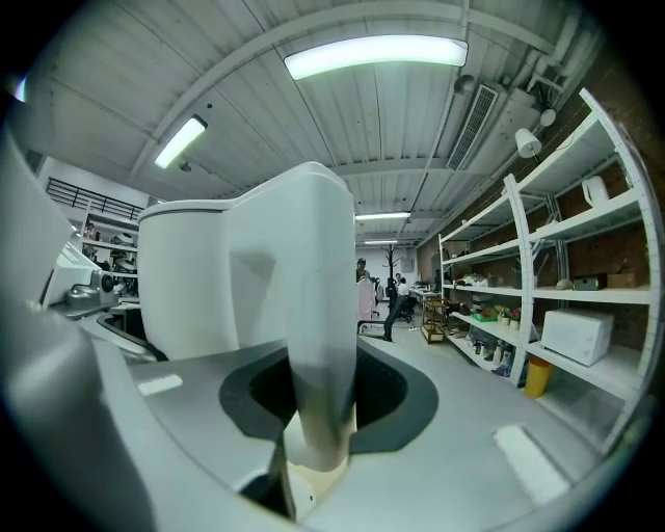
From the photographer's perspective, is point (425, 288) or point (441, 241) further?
point (425, 288)

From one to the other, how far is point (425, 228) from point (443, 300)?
2781 millimetres

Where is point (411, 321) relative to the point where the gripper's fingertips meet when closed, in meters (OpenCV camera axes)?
(2.144, 1.554, 3.743)

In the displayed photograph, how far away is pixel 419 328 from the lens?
3236 mm

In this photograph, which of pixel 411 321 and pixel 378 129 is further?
pixel 411 321

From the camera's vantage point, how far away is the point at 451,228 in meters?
3.458

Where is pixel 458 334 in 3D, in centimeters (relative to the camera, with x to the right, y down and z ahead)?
(209.2, 119.6, 207.2)

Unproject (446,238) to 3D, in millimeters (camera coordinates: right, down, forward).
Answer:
(2081, -438, 2512)

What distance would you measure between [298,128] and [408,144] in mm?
1490

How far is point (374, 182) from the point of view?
2.778 meters

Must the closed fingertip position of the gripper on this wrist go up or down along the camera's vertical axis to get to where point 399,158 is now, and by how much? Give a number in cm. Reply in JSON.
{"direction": "up", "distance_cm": 164.5}

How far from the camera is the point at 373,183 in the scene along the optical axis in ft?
9.234

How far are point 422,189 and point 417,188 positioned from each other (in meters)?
0.136

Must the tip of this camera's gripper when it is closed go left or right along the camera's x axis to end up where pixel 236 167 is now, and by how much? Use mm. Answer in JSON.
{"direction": "left", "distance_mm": 1659}

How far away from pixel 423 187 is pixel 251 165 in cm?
322.3

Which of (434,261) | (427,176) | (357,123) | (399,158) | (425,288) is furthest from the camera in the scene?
(425,288)

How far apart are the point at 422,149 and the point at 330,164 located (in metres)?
1.418

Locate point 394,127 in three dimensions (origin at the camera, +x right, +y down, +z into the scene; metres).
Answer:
(0.754, -1.662, 1.509)

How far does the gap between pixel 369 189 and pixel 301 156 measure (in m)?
1.529

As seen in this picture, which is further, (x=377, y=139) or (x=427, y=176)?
(x=427, y=176)

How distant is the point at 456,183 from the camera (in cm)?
238.1

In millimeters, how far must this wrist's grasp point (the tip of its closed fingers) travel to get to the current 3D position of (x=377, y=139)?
2435

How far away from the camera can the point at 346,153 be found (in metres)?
2.062

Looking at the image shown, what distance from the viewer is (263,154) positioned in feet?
6.599

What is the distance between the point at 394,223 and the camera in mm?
4537

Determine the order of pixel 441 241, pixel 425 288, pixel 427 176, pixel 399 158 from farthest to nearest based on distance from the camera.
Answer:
pixel 425 288 > pixel 441 241 > pixel 427 176 > pixel 399 158

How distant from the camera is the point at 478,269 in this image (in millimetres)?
2340
